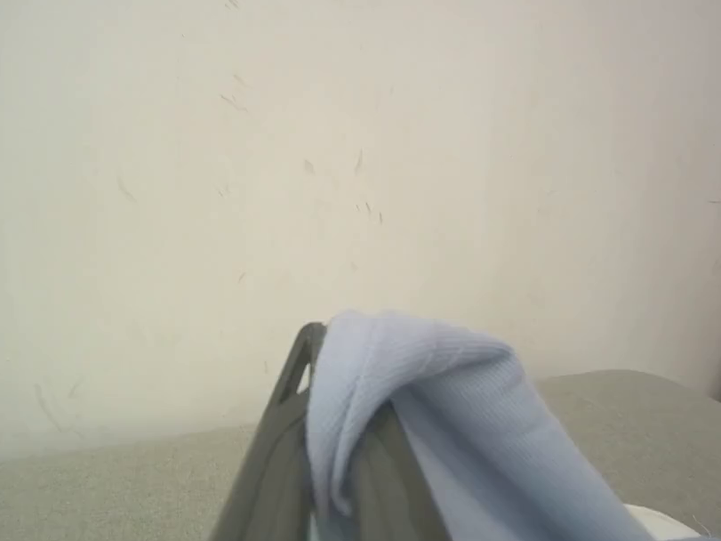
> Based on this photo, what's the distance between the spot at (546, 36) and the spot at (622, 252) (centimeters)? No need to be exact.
36
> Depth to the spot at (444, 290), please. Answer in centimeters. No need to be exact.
63
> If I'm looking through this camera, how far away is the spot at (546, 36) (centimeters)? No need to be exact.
57
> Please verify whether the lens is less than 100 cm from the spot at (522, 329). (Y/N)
Y
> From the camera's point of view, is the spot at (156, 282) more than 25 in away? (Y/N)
N
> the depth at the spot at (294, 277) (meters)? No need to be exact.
0.55
